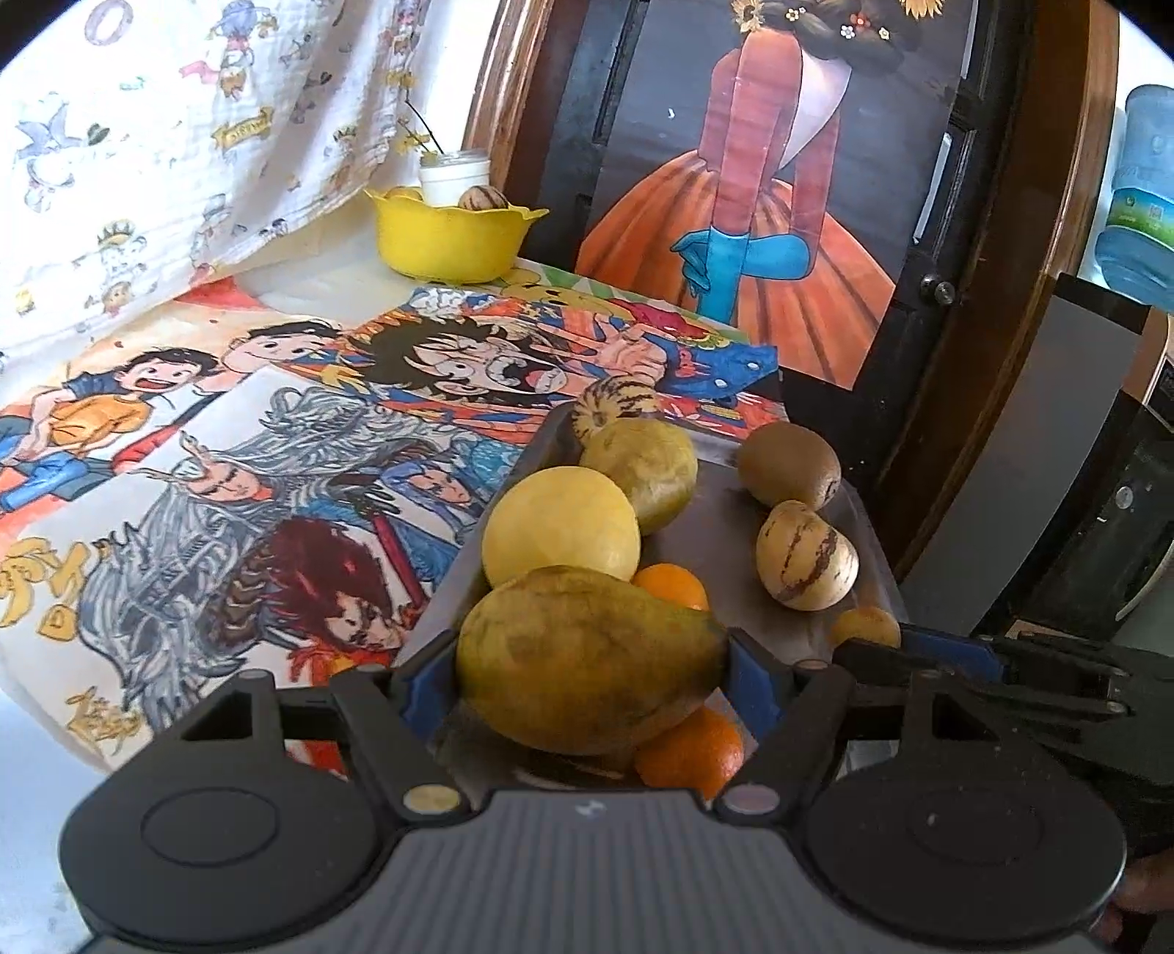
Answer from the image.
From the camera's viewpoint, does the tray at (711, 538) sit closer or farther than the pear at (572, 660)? farther
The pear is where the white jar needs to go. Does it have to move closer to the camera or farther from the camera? closer
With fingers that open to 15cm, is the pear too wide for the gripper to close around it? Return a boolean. False
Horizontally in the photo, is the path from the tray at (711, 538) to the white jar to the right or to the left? left
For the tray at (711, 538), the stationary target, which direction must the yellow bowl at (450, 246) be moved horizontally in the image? right
